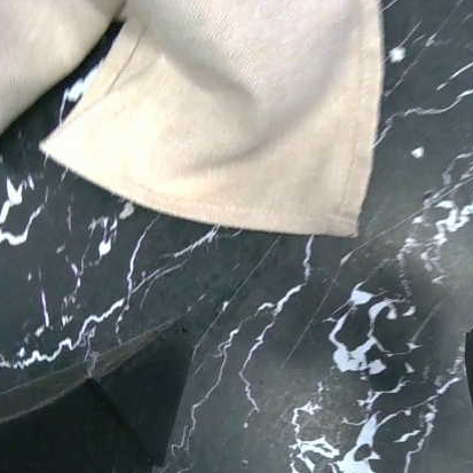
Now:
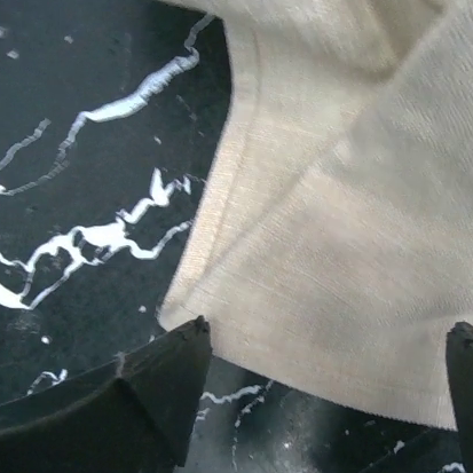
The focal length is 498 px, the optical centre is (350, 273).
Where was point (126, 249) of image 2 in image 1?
[4, 241]
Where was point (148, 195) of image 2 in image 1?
[7, 198]
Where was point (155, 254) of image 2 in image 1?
[25, 238]
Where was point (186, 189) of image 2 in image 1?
[30, 185]
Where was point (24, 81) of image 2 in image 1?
out of view
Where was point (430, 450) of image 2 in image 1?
[245, 301]
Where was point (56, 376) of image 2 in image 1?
out of view
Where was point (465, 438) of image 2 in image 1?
on the gripper
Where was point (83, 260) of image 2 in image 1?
out of view
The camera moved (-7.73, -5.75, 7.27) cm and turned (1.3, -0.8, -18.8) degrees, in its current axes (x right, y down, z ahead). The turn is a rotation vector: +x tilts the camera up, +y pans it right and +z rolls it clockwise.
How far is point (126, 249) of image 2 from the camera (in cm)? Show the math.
Same point in image 1: (4, 241)
Lens distortion: small
With the camera's turn undone = (4, 241) rotated by (-1.3, 0.8, 18.8) degrees = (42, 145)
Parallax in y = 145 − 249 = -104 px
Pixels from centre = 145 − 273 = -128 px
Depth = (focal length × move down − pixels from centre × move ahead) / parallax = (498 × (-5.75) − (-128) × 7.27) / (-104) = (-2863.5 − (-930.56)) / (-104) = -1932.94 / (-104) = 18.6 cm
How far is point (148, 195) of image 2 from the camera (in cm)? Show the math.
Same point in image 1: (7, 198)
Lens distortion: too large to triangulate
Depth by eye ≈ 18.3 cm
